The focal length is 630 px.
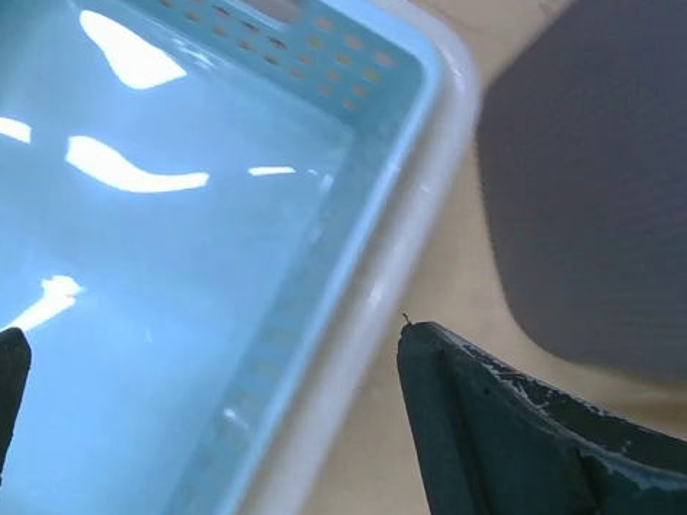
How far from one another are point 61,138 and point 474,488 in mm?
269

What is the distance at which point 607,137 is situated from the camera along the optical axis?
286mm

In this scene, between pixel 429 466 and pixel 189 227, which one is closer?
pixel 429 466

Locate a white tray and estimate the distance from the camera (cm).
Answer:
[445, 169], 27.8 cm

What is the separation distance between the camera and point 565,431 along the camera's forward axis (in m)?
0.090

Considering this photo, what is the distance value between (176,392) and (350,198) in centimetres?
12.9

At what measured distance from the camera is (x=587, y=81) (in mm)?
293

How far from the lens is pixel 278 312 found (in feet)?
0.969

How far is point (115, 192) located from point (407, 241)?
14.9cm

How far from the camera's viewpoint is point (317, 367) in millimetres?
253

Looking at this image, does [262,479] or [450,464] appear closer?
[450,464]

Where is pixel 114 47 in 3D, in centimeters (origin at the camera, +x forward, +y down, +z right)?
(31.1, -11.1, -12.1)

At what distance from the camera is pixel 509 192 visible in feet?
1.211

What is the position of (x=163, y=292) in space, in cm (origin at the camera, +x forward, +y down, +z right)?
(30.7, 1.8, -9.1)

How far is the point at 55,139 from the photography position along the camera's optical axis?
298 mm

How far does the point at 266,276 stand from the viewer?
1.059ft

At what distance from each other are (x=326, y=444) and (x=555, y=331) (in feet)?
0.573

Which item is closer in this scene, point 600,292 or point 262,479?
point 262,479
